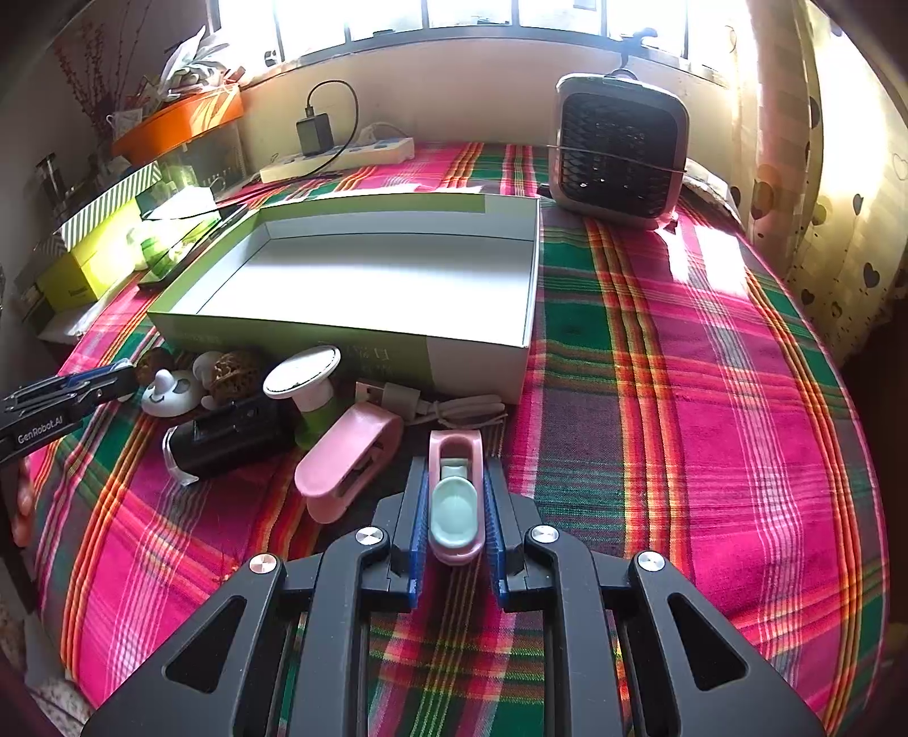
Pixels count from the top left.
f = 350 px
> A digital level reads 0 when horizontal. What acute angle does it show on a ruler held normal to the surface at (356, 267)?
roughly 88°
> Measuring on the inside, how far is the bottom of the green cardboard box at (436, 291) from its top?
roughly 3.5 centimeters
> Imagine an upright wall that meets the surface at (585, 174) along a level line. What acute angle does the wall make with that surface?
roughly 3°
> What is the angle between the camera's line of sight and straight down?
roughly 41°
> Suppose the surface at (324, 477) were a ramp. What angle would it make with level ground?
roughly 6°
